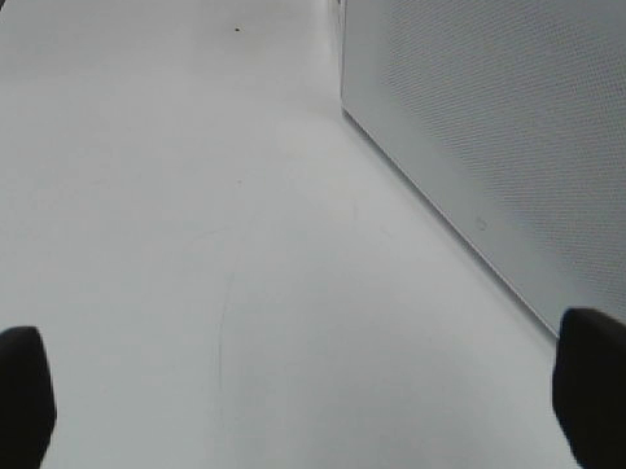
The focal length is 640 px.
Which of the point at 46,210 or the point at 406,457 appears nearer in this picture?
the point at 406,457

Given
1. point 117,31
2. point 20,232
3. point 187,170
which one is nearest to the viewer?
point 20,232

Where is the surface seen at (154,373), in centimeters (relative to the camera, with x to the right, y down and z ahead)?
(-9.6, 8.4, 38.9)

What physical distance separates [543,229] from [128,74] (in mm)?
394

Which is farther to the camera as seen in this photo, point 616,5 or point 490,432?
point 490,432

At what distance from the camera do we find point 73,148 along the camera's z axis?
1.703 feet

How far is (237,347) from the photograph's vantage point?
1.316ft

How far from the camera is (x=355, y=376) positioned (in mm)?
388

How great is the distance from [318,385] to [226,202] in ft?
0.538

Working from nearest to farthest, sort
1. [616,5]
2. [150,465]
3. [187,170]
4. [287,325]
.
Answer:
[616,5] → [150,465] → [287,325] → [187,170]

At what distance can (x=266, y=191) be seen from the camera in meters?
0.488

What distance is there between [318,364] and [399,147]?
7.20 inches

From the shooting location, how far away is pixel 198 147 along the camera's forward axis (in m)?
0.520

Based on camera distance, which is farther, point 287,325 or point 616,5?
point 287,325

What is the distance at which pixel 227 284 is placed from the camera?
432 millimetres

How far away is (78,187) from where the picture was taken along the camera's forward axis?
49.1cm

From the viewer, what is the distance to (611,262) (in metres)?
0.335

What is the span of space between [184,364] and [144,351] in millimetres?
28

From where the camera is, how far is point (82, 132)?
532mm

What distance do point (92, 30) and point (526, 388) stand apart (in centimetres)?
51.2

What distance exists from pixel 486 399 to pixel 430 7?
0.775 feet

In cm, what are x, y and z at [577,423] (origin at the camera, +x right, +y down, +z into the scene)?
(4.7, 3.3, 11.6)

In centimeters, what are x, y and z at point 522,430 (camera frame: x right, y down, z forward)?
(11.9, 11.1, 36.8)
